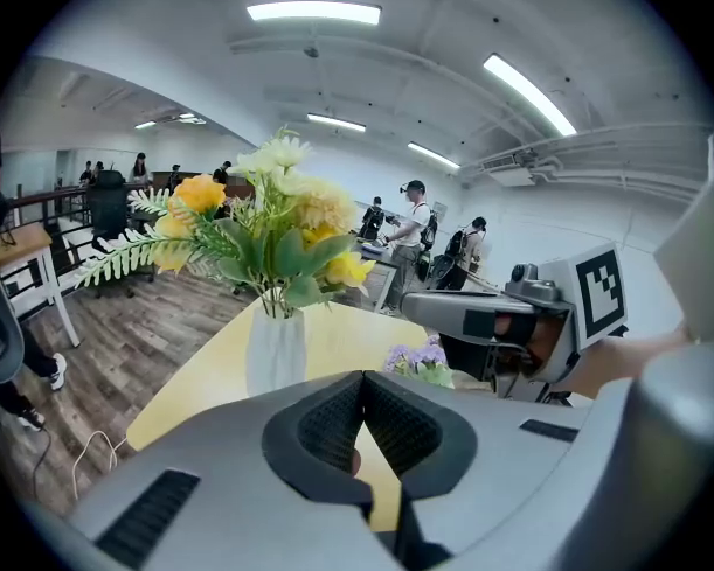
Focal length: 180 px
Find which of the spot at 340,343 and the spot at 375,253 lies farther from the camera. The spot at 375,253.
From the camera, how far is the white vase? 17.7 cm.
